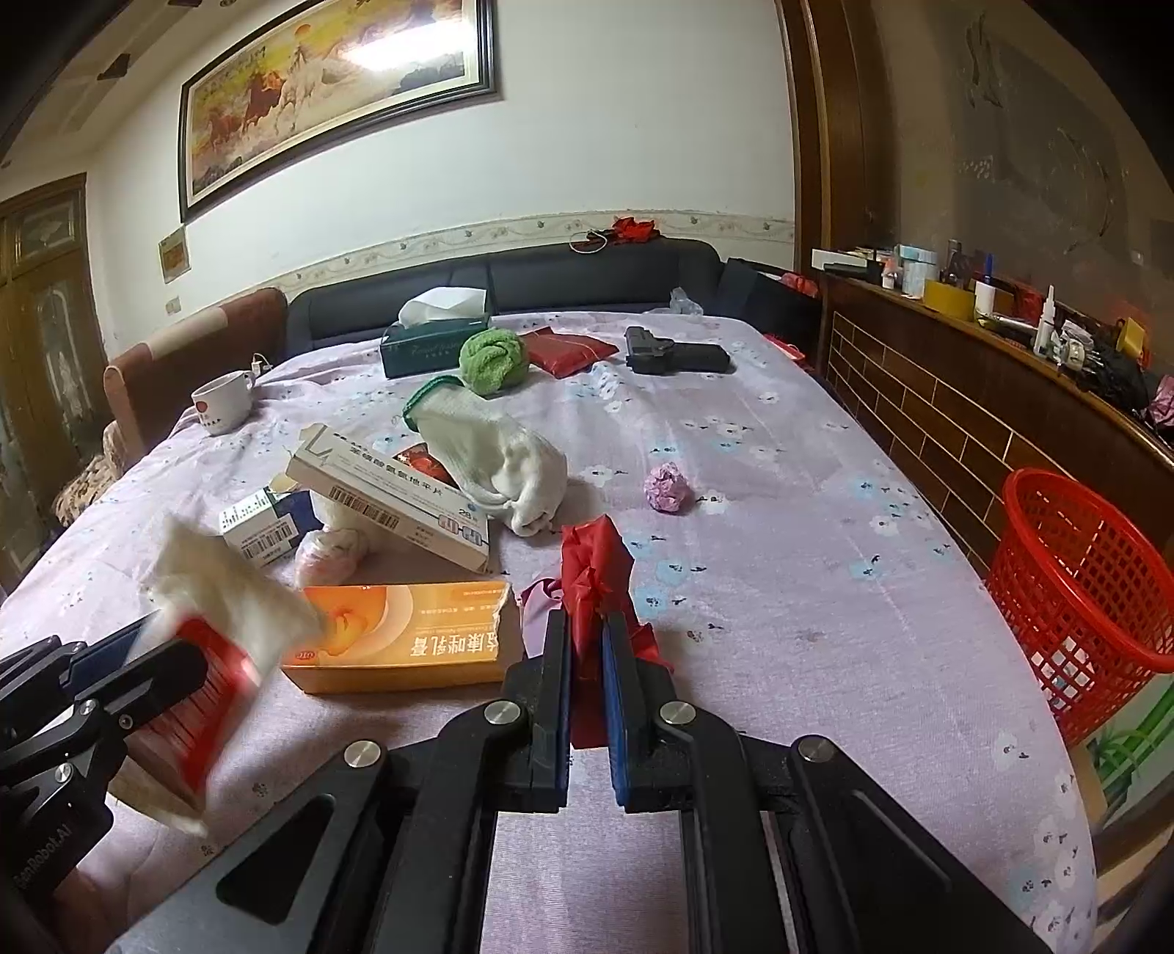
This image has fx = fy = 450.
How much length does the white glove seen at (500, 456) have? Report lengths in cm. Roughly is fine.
It's 10 cm long.

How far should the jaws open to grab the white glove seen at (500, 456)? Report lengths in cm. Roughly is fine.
Just about 5 cm.

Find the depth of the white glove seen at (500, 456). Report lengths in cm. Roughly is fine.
Somewhere near 24 cm.

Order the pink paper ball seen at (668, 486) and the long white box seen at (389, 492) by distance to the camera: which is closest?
The long white box is the nearer one.

